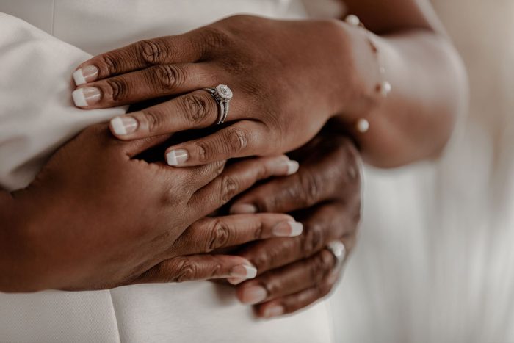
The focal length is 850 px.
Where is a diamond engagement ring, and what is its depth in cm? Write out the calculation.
Pixel: (221, 100)
Edge pixels: (219, 84), (222, 123)
Span in pixels = √((222 − 219)² + (123 − 84)²) = 39 px
Physical span ≈ 2.2 cm
Depth = focal length × physical span ÷ span in pixels = 850 × 2.2 ÷ 39 = 47.9 cm
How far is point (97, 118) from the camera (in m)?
0.46
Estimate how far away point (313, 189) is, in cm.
57.1
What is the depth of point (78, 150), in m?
0.45
